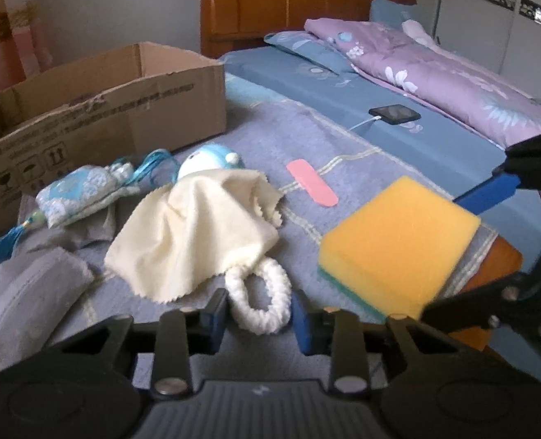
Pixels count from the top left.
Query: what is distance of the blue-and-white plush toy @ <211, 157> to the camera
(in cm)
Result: About 19.8 centimeters.
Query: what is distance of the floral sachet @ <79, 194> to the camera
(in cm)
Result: About 17.0 centimeters.
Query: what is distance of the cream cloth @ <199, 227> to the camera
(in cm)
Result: About 16.6 centimeters.
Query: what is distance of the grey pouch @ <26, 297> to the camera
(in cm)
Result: About 12.7 centimeters.
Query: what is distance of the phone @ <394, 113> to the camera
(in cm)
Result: About 68.5 centimeters.
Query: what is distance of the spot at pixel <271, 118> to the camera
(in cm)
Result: About 33.7 centimeters.
